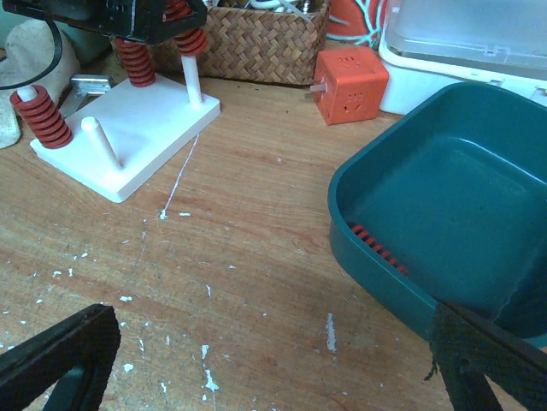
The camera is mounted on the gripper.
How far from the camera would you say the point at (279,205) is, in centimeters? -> About 30.7 cm.
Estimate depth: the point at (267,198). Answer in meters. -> About 0.312 m.
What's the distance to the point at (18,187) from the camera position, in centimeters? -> Its depth is about 31.0 cm.
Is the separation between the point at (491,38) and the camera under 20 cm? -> no
